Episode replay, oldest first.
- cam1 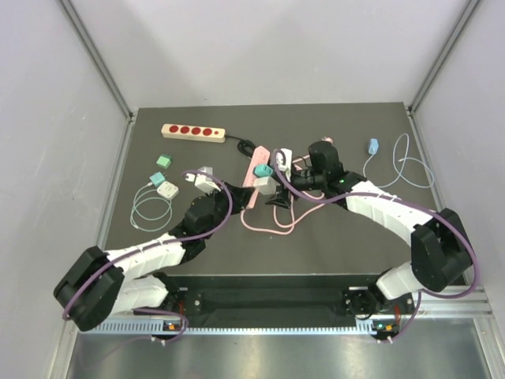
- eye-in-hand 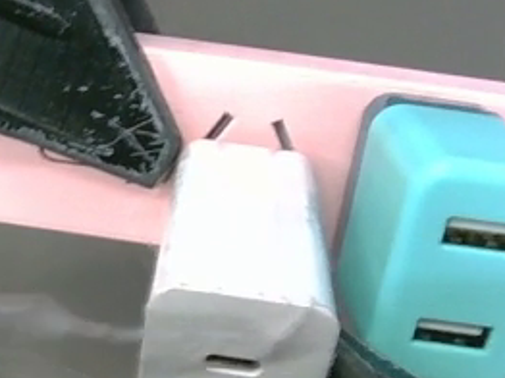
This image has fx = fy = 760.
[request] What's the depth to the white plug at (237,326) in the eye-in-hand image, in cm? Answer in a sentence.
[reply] In camera coordinates, the white plug at (237,326) in the eye-in-hand image has a depth of 11.1 cm.
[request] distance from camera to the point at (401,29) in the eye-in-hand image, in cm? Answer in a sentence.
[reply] The depth at the point at (401,29) in the eye-in-hand image is 38.9 cm.
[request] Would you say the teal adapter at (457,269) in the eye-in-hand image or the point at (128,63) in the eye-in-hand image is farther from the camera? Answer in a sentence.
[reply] Between the teal adapter at (457,269) in the eye-in-hand image and the point at (128,63) in the eye-in-hand image, the greater distance from the camera belongs to the point at (128,63) in the eye-in-hand image.
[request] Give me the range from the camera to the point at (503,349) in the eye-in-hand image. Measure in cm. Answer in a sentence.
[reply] The depth of the point at (503,349) in the eye-in-hand image is 13.1 cm.
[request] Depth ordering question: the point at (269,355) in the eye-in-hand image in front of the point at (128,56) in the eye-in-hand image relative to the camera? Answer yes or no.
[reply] Yes.
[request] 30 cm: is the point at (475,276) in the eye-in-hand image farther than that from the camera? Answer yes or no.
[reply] No.
